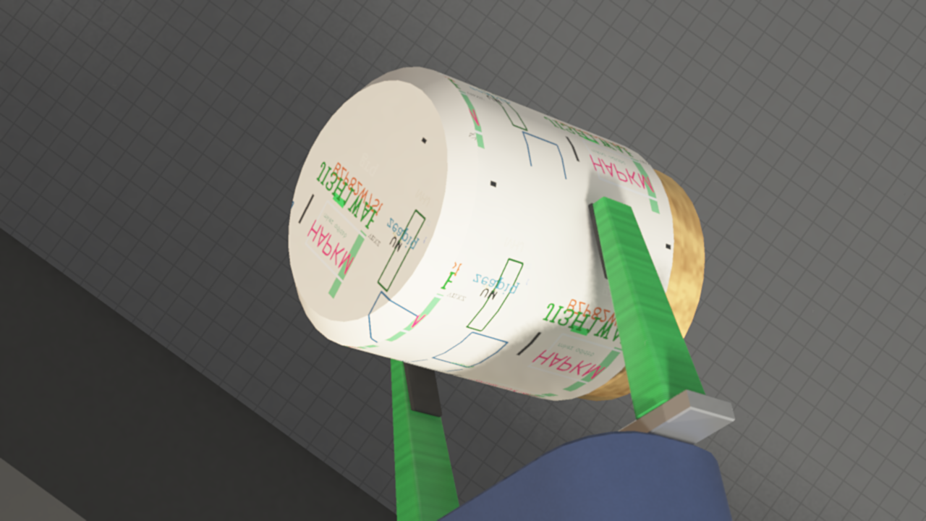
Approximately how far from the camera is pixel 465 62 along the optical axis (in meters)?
1.53

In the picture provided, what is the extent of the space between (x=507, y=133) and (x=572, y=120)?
97.1 centimetres

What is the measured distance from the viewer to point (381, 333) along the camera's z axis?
560mm

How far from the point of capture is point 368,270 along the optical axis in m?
0.56

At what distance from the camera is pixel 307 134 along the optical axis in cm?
152.8

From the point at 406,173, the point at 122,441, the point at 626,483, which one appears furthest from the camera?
the point at 122,441

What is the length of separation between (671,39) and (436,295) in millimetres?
1016

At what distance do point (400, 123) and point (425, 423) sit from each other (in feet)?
0.33

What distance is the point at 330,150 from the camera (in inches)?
23.34

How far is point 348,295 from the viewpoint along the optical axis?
1.865ft

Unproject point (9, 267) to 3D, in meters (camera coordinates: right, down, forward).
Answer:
(-0.290, 0.004, 1.261)

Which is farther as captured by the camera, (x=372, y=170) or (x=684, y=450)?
(x=372, y=170)

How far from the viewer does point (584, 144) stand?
23.31 inches

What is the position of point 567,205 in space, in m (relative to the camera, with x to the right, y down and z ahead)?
(0.030, -0.016, 0.569)

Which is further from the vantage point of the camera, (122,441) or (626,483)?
(122,441)

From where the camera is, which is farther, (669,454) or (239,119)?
(239,119)

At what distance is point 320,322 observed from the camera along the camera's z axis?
22.81 inches

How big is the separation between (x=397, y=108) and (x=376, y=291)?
0.06 m

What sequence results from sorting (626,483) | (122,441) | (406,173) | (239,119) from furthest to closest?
1. (239,119)
2. (122,441)
3. (406,173)
4. (626,483)

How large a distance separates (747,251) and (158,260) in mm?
454

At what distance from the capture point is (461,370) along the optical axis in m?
0.59

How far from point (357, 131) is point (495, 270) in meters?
0.07

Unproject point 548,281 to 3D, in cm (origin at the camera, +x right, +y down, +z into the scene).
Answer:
(2.5, 0.6, 56.7)
